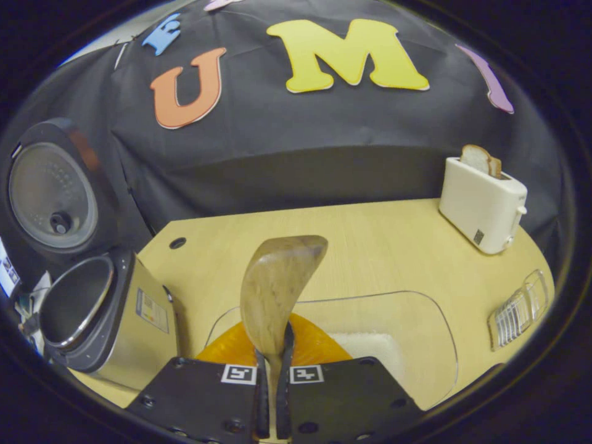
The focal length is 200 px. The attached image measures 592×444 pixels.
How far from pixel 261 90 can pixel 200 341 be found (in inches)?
25.10

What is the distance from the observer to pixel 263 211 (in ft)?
2.16

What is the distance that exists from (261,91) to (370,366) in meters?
0.60

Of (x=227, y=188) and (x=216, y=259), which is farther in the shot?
(x=227, y=188)

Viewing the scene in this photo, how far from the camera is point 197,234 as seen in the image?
532 millimetres

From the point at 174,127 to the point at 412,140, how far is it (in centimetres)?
71.1

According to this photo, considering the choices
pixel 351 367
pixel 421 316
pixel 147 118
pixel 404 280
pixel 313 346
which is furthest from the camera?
pixel 147 118

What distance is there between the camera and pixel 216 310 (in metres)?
0.28

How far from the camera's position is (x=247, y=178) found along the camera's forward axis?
1.931 feet

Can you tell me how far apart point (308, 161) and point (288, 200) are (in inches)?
6.11

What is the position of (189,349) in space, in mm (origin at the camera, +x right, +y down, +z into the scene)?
(-155, 216, 214)

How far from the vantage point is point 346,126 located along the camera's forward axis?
0.44m

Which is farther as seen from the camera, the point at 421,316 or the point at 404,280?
the point at 404,280

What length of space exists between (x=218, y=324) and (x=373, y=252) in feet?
1.03

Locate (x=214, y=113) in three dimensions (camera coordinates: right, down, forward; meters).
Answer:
(-0.223, -0.371, 0.481)

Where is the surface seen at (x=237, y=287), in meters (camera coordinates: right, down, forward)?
(-0.103, 0.130, 0.332)

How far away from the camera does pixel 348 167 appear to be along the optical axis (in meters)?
0.51

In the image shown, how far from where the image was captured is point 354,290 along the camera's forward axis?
29.8 cm

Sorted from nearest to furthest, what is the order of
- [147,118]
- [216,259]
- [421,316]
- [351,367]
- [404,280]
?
[351,367], [421,316], [404,280], [216,259], [147,118]

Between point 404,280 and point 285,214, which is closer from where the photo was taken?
point 404,280

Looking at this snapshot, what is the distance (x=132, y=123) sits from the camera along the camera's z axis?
1.668 ft

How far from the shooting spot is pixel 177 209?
73.3cm

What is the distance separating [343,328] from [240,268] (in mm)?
234
